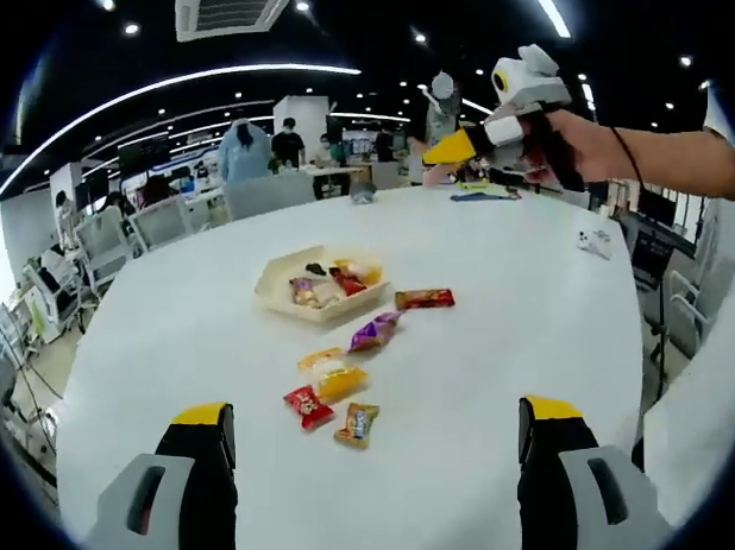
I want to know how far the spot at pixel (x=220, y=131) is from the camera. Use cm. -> 491.5
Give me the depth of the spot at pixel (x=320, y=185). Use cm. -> 406.8
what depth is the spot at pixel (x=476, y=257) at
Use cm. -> 48.7
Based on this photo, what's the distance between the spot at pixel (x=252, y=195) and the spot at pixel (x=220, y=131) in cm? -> 613.1
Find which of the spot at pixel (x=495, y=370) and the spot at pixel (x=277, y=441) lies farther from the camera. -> spot at pixel (x=495, y=370)
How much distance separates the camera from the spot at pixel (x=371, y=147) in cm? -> 526.0
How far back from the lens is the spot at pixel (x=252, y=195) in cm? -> 99.7
